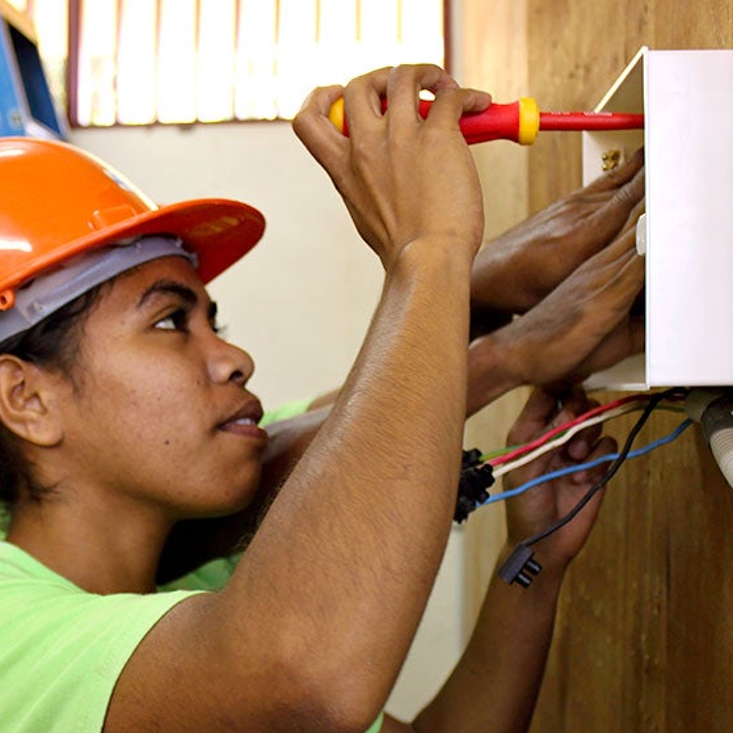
End to end, the screwdriver at pixel (515,121) spans about 0.20 m.
The width across the screwdriver at pixel (515,121) works out to 0.03 m.
In the real scene, the blue wire at pixel (586,464) and the plastic wall plate at pixel (700,215) are separated by 0.25 m, point to point.
